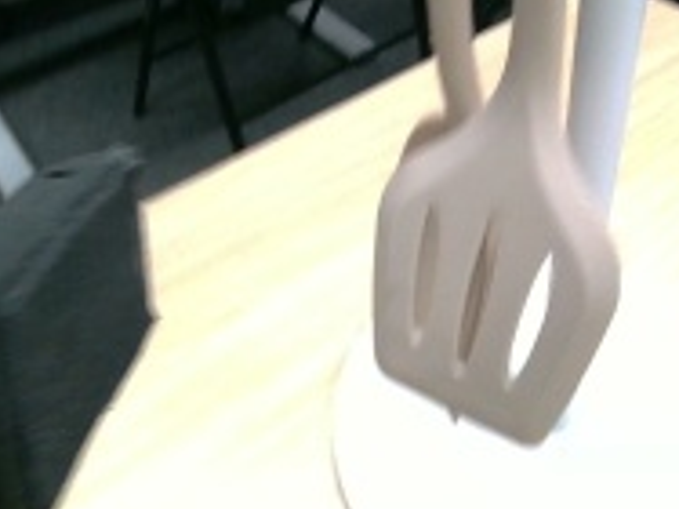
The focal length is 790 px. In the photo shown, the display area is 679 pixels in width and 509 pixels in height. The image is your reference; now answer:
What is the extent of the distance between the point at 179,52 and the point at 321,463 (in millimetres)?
1558

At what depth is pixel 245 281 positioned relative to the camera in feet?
1.53

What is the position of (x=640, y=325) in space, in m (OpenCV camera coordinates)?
(0.158, 0.037, 0.409)

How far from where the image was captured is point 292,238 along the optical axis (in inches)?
19.24

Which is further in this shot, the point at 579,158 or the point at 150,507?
the point at 150,507

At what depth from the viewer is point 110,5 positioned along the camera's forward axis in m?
1.98

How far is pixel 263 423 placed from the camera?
401mm

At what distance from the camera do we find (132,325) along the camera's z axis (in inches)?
3.90

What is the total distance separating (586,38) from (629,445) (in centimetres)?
21.6

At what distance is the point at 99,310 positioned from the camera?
0.09 metres

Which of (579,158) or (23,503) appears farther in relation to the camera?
(579,158)

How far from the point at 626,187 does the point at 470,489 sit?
0.785 feet

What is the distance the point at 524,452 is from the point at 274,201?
0.756 feet

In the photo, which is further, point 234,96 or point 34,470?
point 234,96

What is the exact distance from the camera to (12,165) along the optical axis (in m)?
1.51

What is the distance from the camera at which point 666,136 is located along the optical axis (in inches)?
20.79

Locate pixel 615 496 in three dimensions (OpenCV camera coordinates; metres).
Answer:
(0.122, 0.106, 0.350)
